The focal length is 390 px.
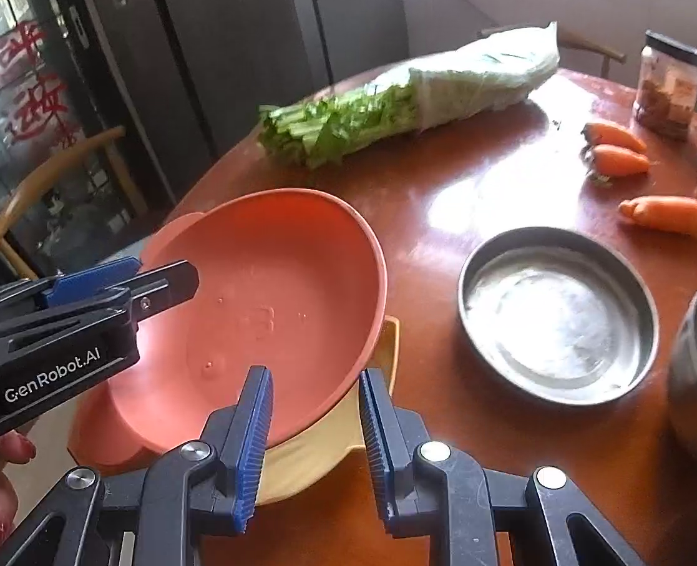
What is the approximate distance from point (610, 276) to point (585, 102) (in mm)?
382

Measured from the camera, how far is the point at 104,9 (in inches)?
36.88

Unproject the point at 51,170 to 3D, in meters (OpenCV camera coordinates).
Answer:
(-0.701, -0.269, 0.687)

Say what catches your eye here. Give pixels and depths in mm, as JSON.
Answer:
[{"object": "yellow bowl", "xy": [326, 450], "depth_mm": 171}, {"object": "table", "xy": [450, 213], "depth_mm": 304}, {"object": "tilted orange bowl", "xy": [276, 301], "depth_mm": 179}]

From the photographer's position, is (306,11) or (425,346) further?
(306,11)

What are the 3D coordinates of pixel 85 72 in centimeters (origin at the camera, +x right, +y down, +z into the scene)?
(-101.4, -83.3, 107.8)

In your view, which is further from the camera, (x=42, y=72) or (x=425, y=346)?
(x=42, y=72)

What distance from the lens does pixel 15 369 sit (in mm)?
70

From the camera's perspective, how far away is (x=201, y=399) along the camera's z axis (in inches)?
6.05

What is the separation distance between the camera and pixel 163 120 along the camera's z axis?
1242 mm

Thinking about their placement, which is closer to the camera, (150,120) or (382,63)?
(382,63)

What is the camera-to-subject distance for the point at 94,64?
1.093 metres

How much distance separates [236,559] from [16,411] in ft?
0.446

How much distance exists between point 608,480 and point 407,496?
0.161 meters

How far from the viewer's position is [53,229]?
1095 mm

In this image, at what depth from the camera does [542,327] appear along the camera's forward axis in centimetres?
22.2

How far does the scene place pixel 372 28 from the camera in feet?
3.235

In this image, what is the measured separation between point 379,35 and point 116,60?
101.0cm
